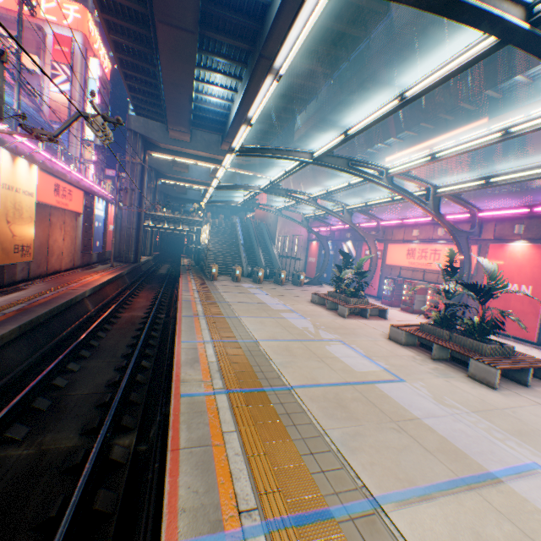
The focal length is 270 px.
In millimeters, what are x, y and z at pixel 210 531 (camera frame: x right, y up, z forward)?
(-636, -2781, 2885)

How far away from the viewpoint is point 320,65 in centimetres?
1806

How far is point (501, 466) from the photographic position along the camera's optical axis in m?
4.30

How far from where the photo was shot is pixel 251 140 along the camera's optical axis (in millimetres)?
30859

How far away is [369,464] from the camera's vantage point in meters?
4.03

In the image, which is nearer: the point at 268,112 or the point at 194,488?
the point at 194,488

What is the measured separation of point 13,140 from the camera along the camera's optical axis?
12.1 metres

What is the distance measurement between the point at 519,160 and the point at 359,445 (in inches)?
1671

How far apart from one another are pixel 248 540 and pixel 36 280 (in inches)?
658

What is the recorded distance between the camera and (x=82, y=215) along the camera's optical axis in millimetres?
20047

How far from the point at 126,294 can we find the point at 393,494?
18.1 meters

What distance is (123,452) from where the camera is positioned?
524cm

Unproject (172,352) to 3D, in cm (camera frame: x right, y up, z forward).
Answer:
(-327, -270, 897)

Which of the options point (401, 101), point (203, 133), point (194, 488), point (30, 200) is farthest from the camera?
point (203, 133)

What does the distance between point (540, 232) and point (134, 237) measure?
32210mm

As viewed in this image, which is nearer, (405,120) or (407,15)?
(407,15)

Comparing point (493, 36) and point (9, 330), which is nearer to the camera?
point (493, 36)

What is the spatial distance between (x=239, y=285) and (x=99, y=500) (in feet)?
57.4

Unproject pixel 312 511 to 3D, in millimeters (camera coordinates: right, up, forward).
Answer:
(496, -2861, 3207)

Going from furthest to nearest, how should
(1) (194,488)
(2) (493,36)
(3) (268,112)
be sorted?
(3) (268,112) → (2) (493,36) → (1) (194,488)

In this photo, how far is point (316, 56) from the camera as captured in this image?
17172mm

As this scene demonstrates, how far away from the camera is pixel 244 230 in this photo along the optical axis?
3609 centimetres

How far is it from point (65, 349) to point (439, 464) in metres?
10.9
